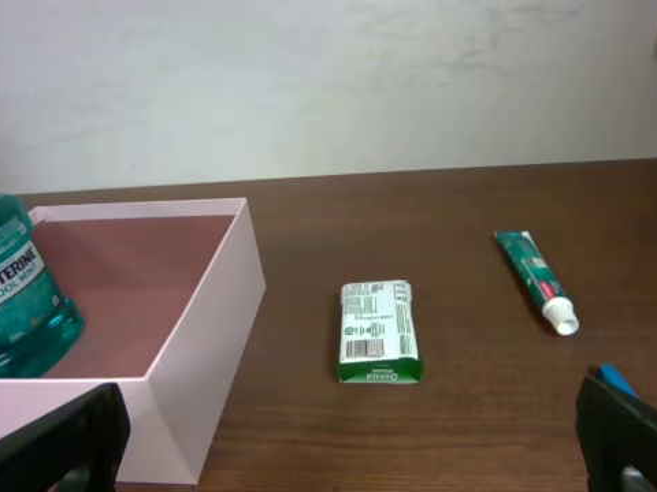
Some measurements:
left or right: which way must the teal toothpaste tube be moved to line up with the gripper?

left

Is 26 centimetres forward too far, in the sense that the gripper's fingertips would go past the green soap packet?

Yes

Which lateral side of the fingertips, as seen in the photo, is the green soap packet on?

right

